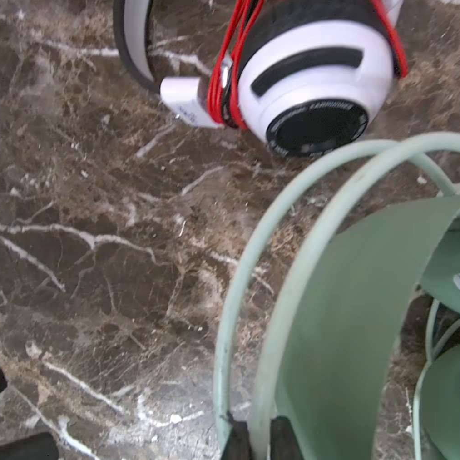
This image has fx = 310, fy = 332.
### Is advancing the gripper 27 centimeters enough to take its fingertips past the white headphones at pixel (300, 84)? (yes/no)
Yes

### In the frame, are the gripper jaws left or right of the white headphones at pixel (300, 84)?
left

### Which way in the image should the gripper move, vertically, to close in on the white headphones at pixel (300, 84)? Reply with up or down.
up

